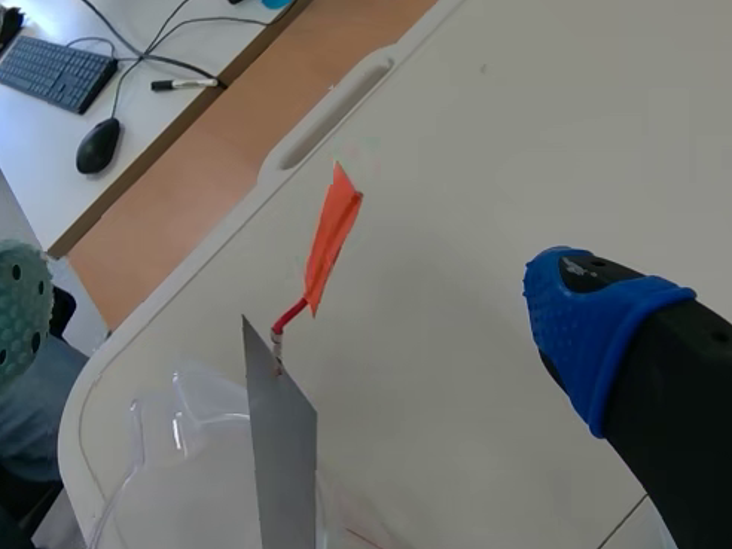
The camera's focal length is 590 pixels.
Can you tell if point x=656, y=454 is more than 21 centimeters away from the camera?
no
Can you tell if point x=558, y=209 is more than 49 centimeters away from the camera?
no
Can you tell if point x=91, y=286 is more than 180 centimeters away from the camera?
no
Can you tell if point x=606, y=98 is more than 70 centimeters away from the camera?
no
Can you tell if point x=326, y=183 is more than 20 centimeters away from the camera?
yes
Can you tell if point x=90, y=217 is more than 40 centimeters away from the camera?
yes
